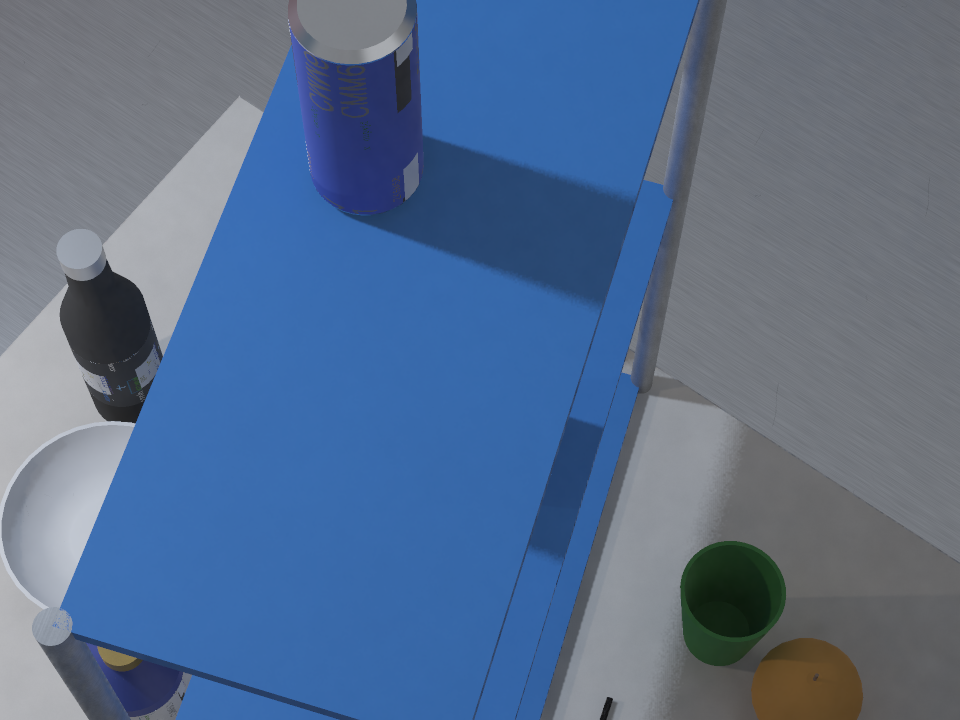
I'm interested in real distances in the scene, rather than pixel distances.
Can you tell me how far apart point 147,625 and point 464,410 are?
0.166m

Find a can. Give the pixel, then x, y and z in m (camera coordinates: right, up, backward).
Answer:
(360, 100), at (-0.050, 0.108, -0.845)

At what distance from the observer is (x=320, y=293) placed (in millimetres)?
922

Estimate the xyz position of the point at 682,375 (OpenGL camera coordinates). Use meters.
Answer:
(0.237, -0.018, -2.380)

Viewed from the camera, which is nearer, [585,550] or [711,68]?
[711,68]

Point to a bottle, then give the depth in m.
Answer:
[107,328], 1.393 m

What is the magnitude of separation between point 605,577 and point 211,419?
2.091 ft

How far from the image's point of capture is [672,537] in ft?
4.908

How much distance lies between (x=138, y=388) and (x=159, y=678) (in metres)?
0.236

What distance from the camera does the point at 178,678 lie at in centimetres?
135.5

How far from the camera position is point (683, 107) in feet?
3.869

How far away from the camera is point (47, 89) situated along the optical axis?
8.345 feet

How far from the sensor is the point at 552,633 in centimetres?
145.4

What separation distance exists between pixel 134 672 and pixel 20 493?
0.215 m

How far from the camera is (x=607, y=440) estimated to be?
1.517m

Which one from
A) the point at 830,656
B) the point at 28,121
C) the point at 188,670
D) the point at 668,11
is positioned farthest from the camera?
the point at 28,121

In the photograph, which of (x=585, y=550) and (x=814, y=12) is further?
(x=814, y=12)

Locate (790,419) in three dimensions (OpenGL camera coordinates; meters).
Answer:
(0.361, -0.069, -2.357)

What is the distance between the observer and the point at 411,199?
0.943 meters
